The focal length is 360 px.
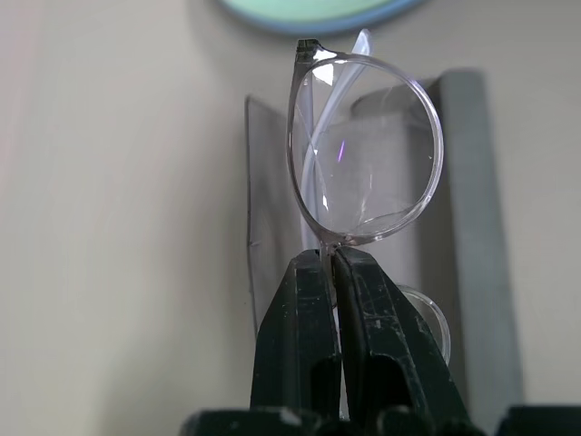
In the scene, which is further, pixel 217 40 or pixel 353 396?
pixel 217 40

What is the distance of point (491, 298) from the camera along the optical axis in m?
0.14

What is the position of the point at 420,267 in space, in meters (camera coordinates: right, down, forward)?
(0.055, 0.020, 0.152)

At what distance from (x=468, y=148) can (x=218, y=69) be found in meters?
0.15

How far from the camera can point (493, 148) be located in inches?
5.55

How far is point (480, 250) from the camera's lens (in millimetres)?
140

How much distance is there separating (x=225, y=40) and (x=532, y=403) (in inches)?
9.40

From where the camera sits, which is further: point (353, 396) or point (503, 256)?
point (503, 256)

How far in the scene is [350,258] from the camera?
3.39 inches

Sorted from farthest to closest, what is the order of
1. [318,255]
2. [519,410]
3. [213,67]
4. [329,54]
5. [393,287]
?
[213,67] > [329,54] > [318,255] > [393,287] > [519,410]

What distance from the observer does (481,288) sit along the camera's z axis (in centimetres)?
13.9

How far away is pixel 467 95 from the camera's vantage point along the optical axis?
14.3 centimetres

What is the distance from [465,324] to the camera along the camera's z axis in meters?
0.14

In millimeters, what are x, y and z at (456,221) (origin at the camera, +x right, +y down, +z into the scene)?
(67, 1, 145)

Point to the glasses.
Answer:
(363, 153)

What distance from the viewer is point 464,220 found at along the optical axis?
0.14 meters
